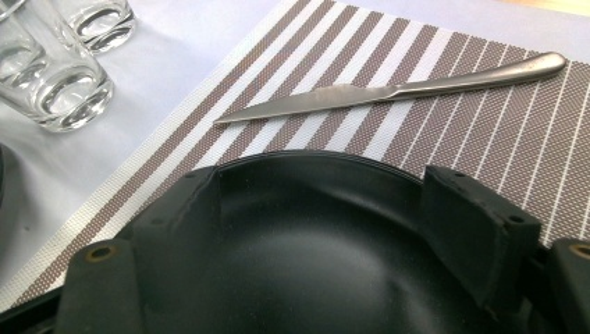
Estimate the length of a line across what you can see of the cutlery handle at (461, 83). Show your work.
True span ≈ 11.4 cm
Endpoints: (388, 99), (565, 61)
Span in pixels = √((565 - 388)² + (99 - 61)²) = 181 px
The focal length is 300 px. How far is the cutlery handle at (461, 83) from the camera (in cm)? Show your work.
Distance = focal length · true span / span in pixels = 300 · 11.4 / 181 = 18.9 cm
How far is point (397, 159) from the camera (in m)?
0.180
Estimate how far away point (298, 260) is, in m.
0.152
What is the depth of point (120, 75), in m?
0.256
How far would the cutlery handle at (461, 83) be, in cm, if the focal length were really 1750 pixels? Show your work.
Distance = focal length · true span / span in pixels = 1750 · 11.4 / 181 = 110.2 cm
